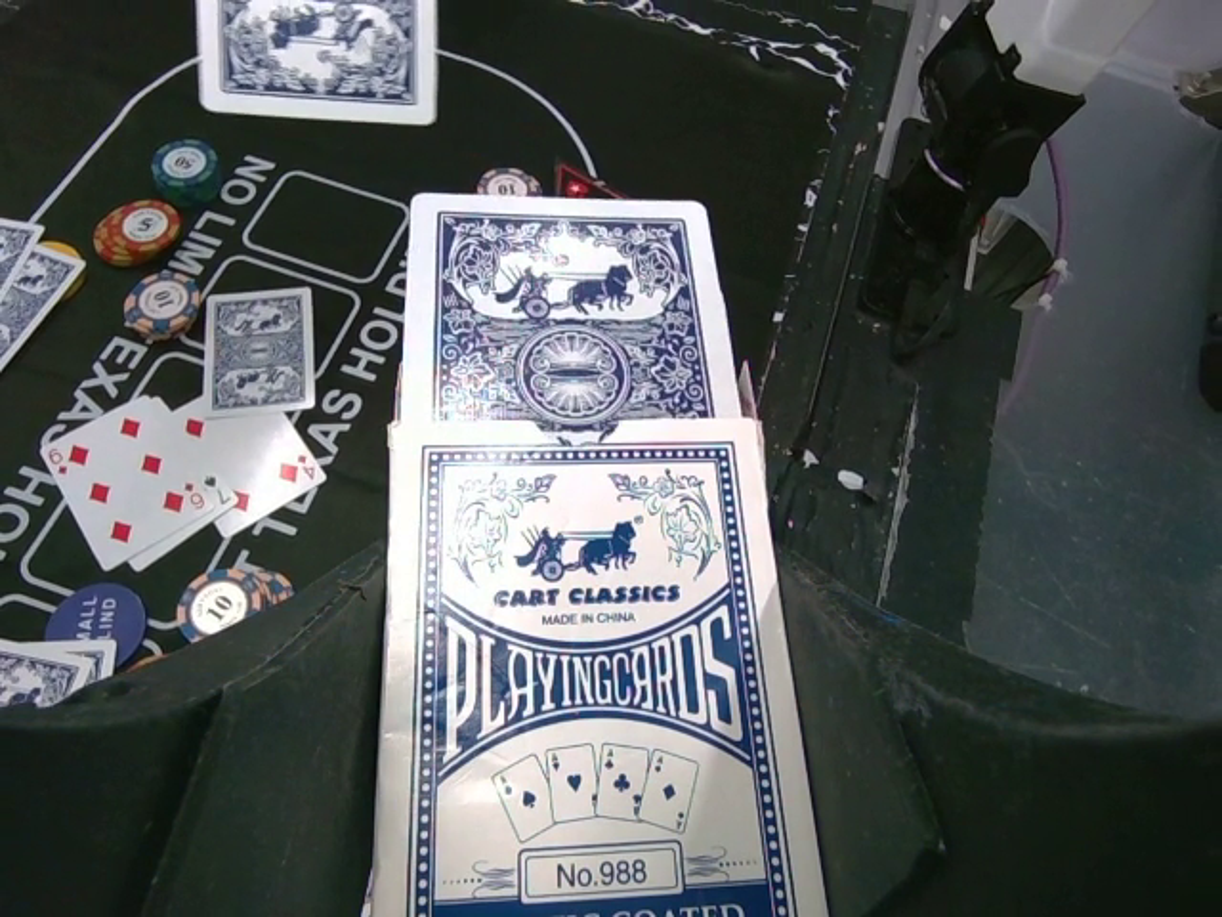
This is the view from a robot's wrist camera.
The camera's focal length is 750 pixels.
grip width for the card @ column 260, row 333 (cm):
6.2
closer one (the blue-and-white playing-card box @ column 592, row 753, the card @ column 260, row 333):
blue-and-white playing-card box
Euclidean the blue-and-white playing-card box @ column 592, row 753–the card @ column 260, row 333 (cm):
42.7
